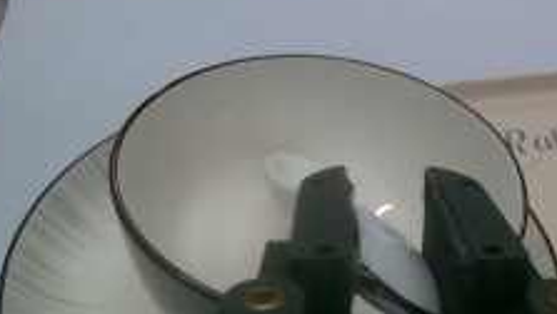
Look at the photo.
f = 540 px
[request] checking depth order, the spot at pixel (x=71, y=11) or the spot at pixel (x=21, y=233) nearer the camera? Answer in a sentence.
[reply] Of the spot at pixel (x=71, y=11) and the spot at pixel (x=21, y=233), the one in front from the camera's view is the spot at pixel (x=21, y=233).
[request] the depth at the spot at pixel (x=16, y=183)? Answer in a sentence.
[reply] Relative to the camera, the spot at pixel (x=16, y=183) sits at a depth of 26 cm.
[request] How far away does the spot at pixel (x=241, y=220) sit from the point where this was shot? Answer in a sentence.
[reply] The spot at pixel (x=241, y=220) lies at roughly 19 cm from the camera.
